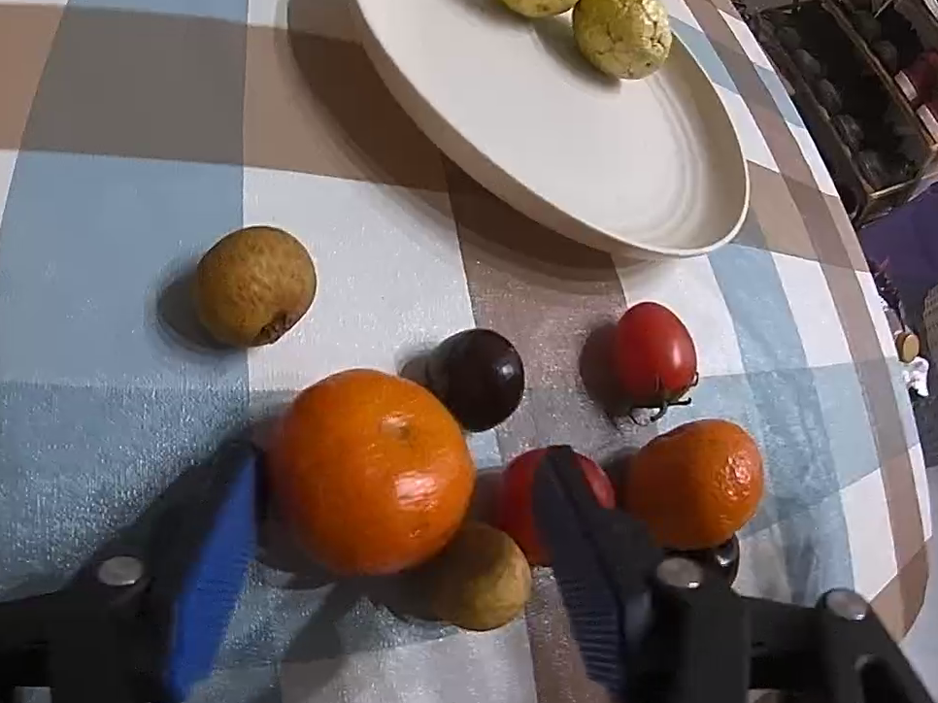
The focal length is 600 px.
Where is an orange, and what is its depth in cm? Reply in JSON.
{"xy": [368, 461], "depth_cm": 10.3}
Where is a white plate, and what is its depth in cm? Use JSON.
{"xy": [638, 167], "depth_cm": 23.9}
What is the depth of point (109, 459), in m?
0.12
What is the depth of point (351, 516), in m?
0.10
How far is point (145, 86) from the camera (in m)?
0.16
